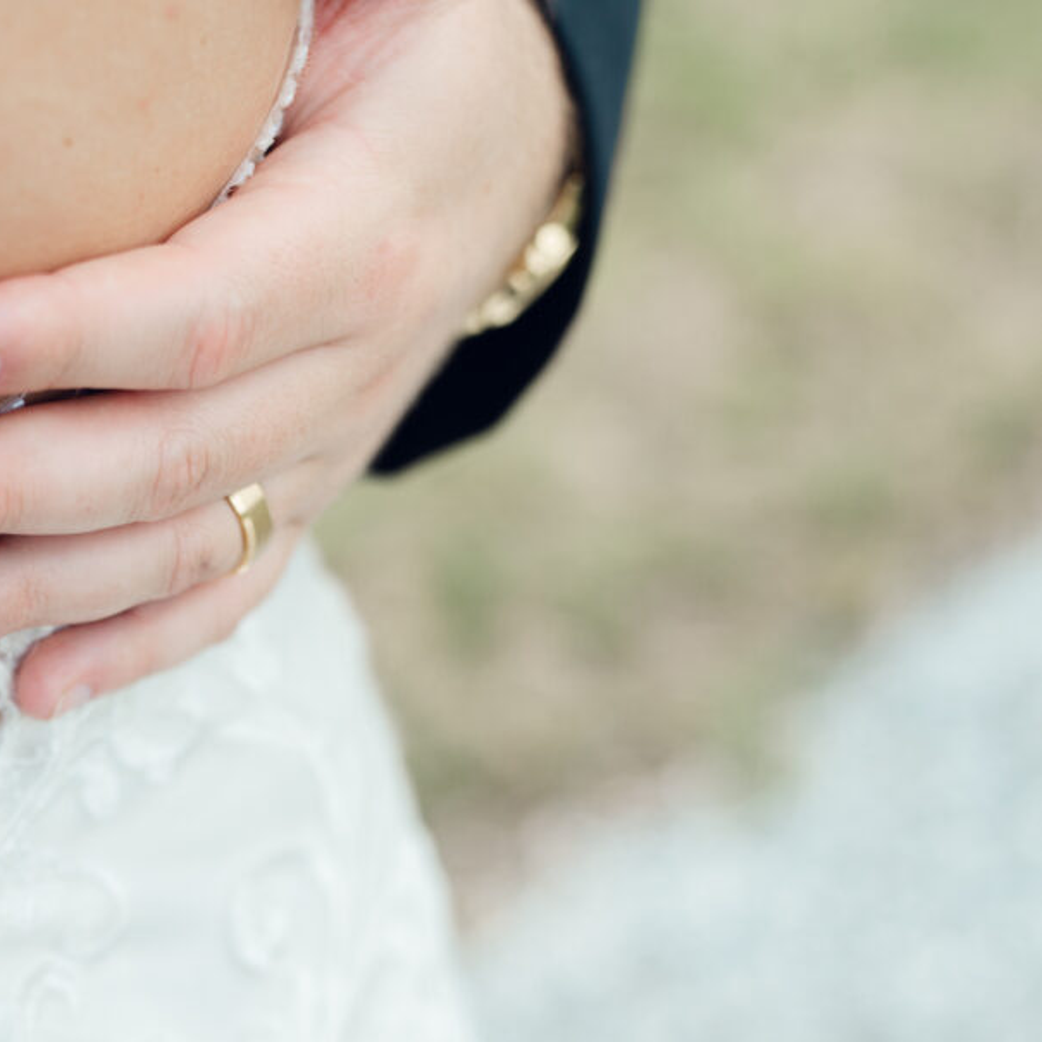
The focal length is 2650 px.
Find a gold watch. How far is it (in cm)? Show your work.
Position in the image: (534, 264)
Opposite edges: (477, 336), (586, 179)
Size in the image = √((586 − 477)² + (336 − 179)²) = 191 px
True size ≈ 3.1 cm
Distance from the camera = focal length × true size / size in the image = 2650 × 3.1 / 191 = 43.0 cm
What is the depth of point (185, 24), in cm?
31.5
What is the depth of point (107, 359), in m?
0.314
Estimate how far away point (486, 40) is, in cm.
37.9
